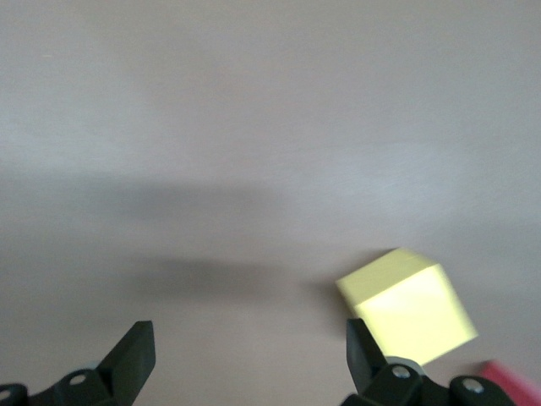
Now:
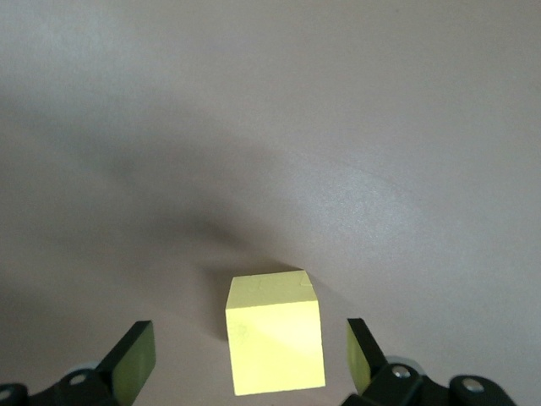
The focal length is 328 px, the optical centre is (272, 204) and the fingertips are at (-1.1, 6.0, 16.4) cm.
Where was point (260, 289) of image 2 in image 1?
[371, 279]
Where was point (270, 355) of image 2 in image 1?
[411, 329]
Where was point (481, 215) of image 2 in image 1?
[533, 133]
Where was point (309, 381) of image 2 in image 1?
[456, 338]
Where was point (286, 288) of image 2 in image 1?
[393, 268]
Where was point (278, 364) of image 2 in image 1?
[422, 334]
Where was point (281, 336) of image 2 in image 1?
[413, 309]
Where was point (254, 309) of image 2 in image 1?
[379, 296]
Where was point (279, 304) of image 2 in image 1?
[397, 284]
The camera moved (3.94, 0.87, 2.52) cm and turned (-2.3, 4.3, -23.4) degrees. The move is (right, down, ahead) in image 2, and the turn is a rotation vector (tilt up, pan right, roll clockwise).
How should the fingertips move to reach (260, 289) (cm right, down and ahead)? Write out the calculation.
In image 1: (371, 279)
Lens distortion: small
With the camera's turn undone = (371, 279) rotated by (2.3, -4.3, 23.4) degrees = (310, 292)
Disparity in x = 310 - 260 = 50 px
Pixels from centre = 310 - 272 = 38 px
Depth = (focal length * move right - pixels from centre * move ahead) / disparity = (328 * 3.94 - 38 * 2.52) / 50 = (1292.32 - 95.76) / 50 = 1196.56 / 50 = 23.9 cm
Right of the camera = (x - centre x) * depth / focal length = (260 - 272) * 23.9 / 328 = -0.9 cm
Down from the camera = (y - centre y) * depth / focal length = (289 - 204) * 23.9 / 328 = 6.2 cm
From the fingertips = (right, down, depth) - fingertips = (-0.9, 6.2, 23.9) - (-1.1, 6.0, 16.4) = (0.2, 0.2, 7.5) cm
Would the fingertips close on that exact spot? no
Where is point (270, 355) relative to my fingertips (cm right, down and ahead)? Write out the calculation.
In image 1: (411, 329)
Lens distortion: small
With the camera's turn undone = (411, 329) rotated by (2.3, -4.3, 23.4) degrees = (326, 350)
Disparity in x = 326 - 270 = 56 px
Pixels from centre = 326 - 272 = 54 px
Depth = (focal length * move right - pixels from centre * move ahead) / disparity = (328 * 3.94 - 54 * 2.52) / 56 = (1292.32 - 136.08) / 56 = 1156.24 / 56 = 20.6 cm
Right of the camera = (x - centre x) * depth / focal length = (270 - 272) * 20.6 / 328 = -0.1 cm
Down from the camera = (y - centre y) * depth / focal length = (355 - 204) * 20.6 / 328 = 9.5 cm
From the fingertips = (right, down, depth) - fingertips = (-0.1, 9.5, 20.6) - (-1.1, 6.0, 16.4) = (1.0, 3.5, 4.2) cm
Would the fingertips close on that exact spot? no
